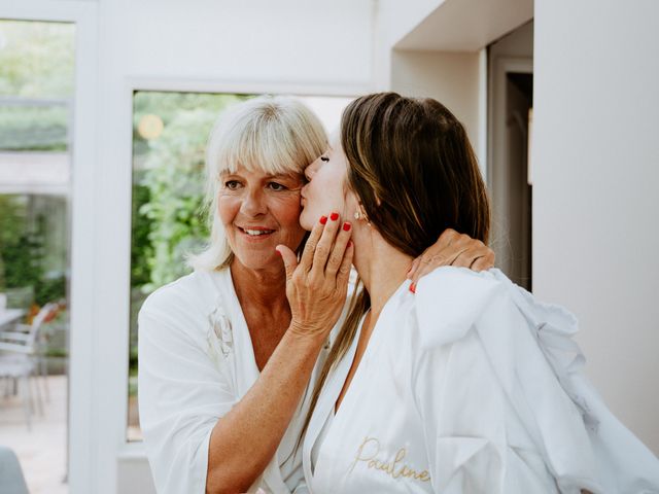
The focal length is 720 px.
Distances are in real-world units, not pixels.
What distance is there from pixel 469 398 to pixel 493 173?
2.20m

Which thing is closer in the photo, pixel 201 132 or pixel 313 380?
pixel 313 380

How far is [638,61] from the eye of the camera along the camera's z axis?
1.37m

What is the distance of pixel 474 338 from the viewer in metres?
1.06

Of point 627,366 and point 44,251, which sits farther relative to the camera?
point 44,251

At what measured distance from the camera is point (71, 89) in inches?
166

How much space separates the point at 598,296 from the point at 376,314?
48 centimetres

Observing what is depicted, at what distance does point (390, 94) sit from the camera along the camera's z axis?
54.6 inches

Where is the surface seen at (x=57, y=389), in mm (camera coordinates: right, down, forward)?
(-1835, 961, 4855)

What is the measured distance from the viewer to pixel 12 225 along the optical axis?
15.8 feet

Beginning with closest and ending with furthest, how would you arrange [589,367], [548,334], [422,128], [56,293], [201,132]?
1. [548,334]
2. [422,128]
3. [589,367]
4. [201,132]
5. [56,293]

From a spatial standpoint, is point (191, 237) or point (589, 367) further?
point (191, 237)

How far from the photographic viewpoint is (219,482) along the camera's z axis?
1407mm

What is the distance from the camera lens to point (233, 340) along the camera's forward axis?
164cm

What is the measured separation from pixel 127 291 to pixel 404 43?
173 cm

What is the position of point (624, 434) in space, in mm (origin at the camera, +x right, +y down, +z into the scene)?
(443, 282, 1081)

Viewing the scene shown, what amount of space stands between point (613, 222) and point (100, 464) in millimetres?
2853

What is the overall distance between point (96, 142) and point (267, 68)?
0.90m

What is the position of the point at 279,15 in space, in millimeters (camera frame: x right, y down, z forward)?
(-239, -1107, 3449)

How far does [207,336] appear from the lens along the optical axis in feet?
5.28

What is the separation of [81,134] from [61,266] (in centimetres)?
167

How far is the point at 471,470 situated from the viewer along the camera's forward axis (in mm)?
1050

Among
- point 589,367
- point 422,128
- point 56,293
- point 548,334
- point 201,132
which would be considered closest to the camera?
point 548,334
